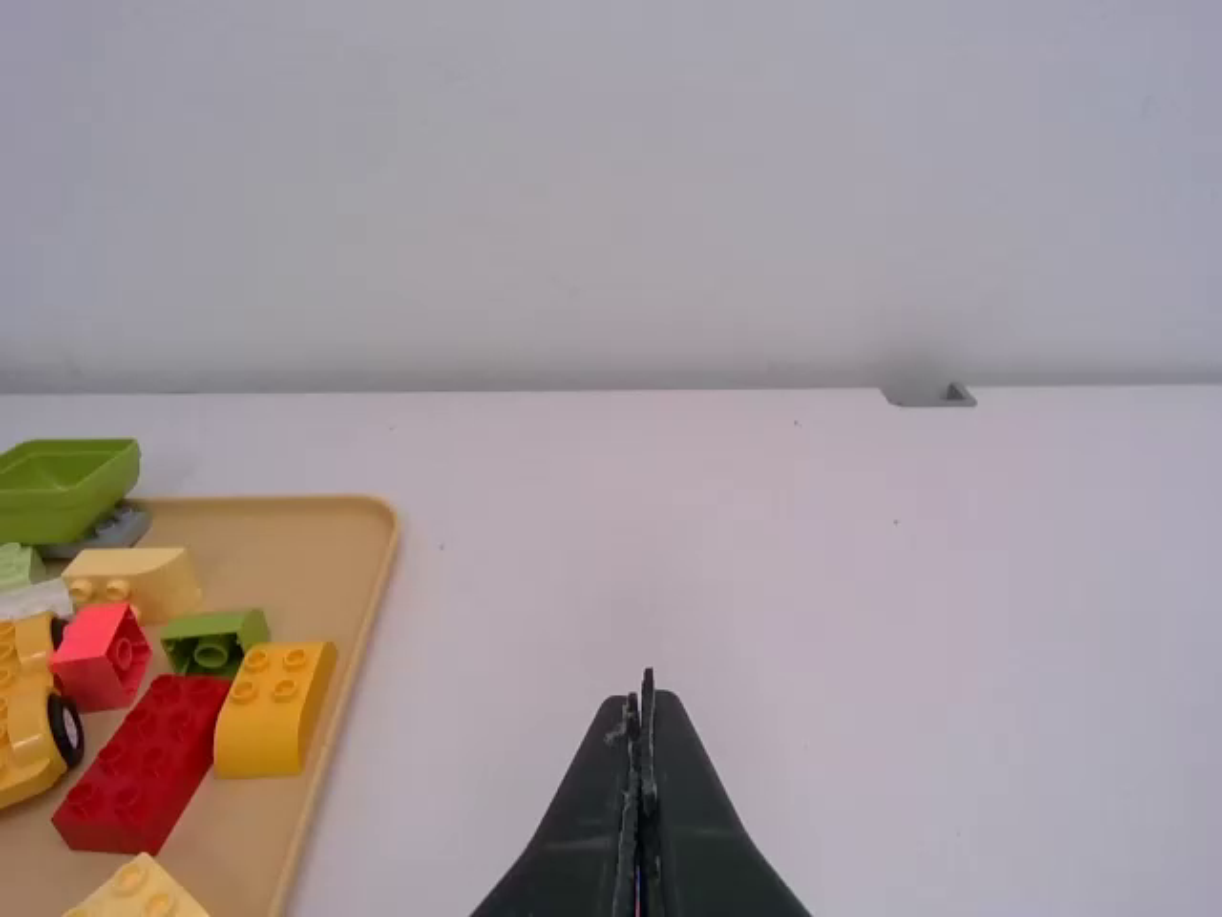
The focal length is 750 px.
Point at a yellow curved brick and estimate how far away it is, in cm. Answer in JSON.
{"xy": [273, 711], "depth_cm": 28.8}
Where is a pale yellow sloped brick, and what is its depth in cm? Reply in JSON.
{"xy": [140, 575], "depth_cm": 34.3}
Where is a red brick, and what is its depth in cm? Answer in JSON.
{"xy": [147, 763], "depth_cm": 27.1}
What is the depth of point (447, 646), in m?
0.344
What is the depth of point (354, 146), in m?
0.491
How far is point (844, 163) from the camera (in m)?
0.513
